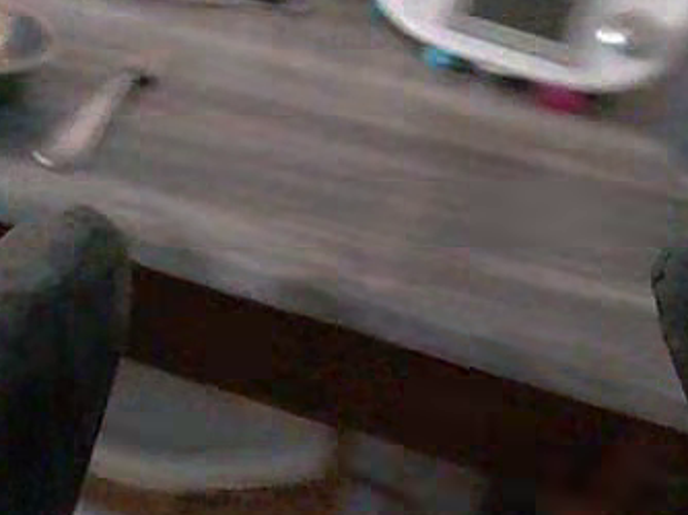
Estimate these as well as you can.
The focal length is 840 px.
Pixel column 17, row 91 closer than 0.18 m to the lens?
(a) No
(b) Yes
(a) No
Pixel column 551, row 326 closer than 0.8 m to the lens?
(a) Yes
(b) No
(a) Yes
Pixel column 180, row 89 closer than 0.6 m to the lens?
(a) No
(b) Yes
(b) Yes
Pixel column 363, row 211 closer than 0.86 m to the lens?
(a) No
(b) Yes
(b) Yes
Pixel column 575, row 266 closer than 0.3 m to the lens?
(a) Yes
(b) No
(b) No
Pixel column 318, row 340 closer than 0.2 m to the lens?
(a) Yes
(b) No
(b) No
